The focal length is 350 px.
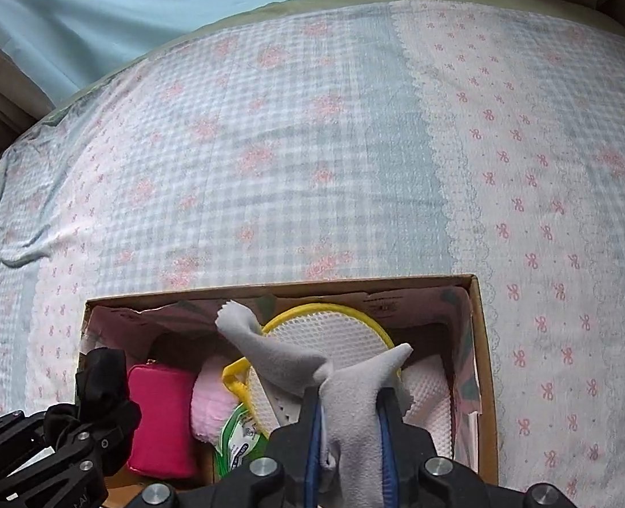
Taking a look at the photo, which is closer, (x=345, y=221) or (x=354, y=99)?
(x=345, y=221)

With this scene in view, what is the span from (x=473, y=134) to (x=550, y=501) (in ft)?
1.25

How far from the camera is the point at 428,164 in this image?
0.35m

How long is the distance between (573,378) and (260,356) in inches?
10.93

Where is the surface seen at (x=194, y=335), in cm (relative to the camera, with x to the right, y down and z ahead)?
(-11.5, 7.5, 32.0)

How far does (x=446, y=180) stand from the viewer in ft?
1.11

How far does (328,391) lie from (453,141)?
0.33 meters

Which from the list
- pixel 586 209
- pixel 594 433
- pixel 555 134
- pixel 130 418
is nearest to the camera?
pixel 130 418

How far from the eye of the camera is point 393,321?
269 millimetres

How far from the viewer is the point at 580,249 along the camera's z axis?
0.28m

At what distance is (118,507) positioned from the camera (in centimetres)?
18.7

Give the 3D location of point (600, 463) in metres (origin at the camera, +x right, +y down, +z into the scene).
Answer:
(0.257, 0.177, 0.190)

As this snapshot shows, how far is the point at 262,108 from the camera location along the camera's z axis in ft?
1.45

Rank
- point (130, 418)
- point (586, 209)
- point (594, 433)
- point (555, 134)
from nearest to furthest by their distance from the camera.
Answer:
point (130, 418) → point (594, 433) → point (586, 209) → point (555, 134)

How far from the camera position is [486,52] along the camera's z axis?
401 millimetres

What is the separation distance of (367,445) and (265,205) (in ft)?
1.02

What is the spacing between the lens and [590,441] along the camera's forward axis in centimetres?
20.3

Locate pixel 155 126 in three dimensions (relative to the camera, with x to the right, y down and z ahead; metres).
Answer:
(-0.253, -0.211, 0.499)

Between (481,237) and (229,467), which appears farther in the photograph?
(481,237)

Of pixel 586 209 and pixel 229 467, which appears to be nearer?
pixel 229 467

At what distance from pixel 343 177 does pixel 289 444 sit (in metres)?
0.32

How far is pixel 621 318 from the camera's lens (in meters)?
0.24

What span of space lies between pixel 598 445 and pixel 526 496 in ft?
0.90
